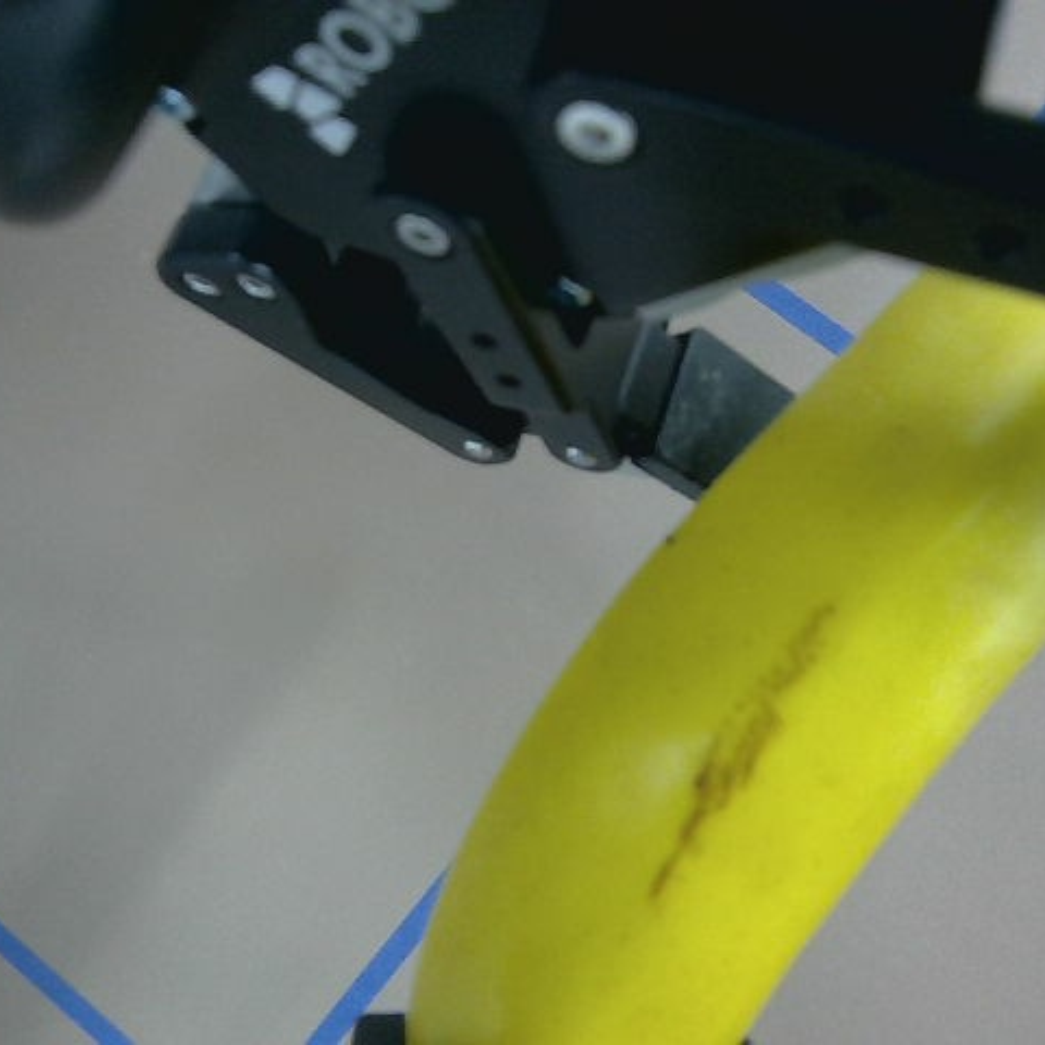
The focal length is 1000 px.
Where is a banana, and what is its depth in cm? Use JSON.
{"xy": [797, 658], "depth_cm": 11.2}
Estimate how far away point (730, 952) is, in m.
0.117
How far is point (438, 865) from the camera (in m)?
0.395
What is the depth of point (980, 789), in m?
0.370
